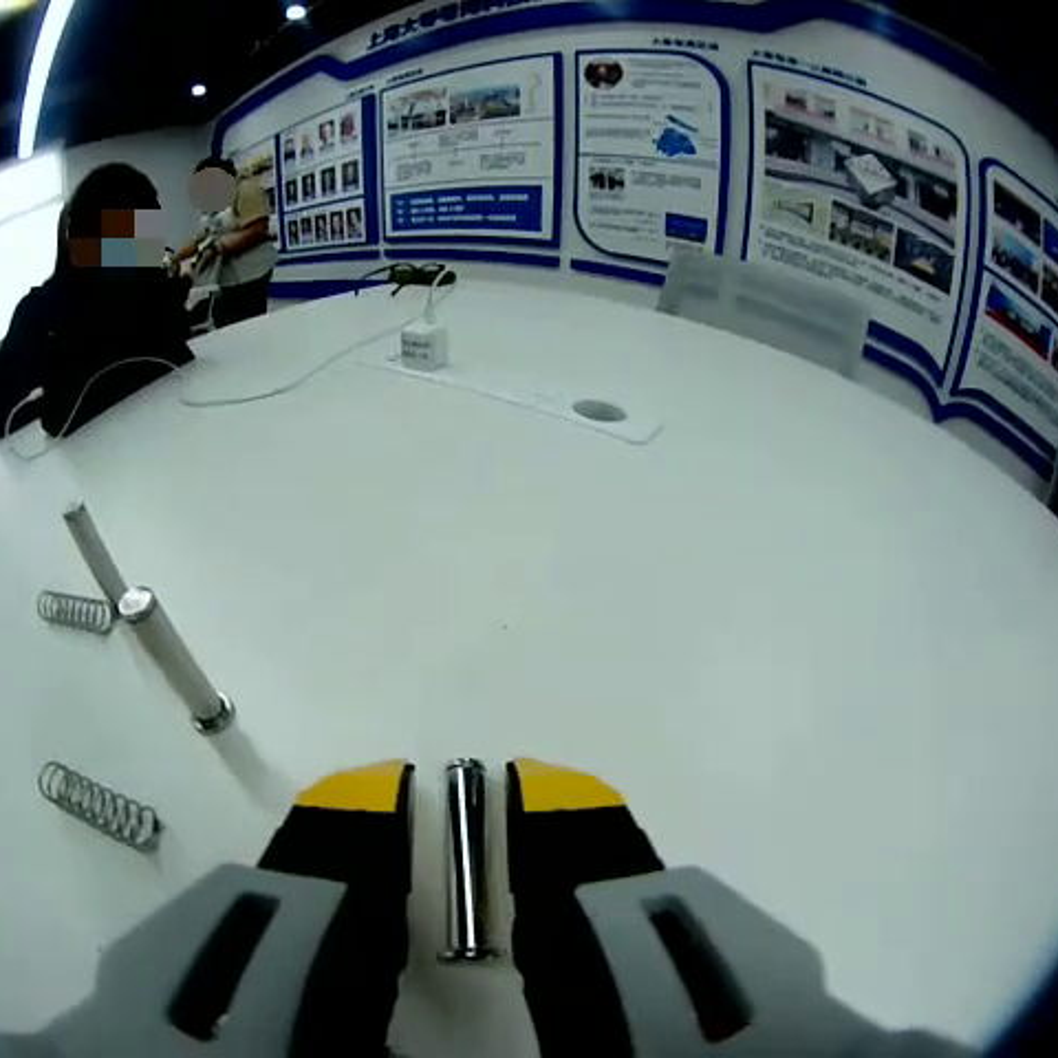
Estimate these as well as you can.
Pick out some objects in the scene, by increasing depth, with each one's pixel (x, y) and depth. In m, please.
1. silver metal rod: [468, 942]; 0.082 m
2. silver metal rod: [139, 607]; 0.100 m
3. silver metal rod: [82, 527]; 0.141 m
4. metal coil spring: [98, 611]; 0.168 m
5. white power adapter: [424, 342]; 0.375 m
6. blue white poster board: [325, 195]; 2.410 m

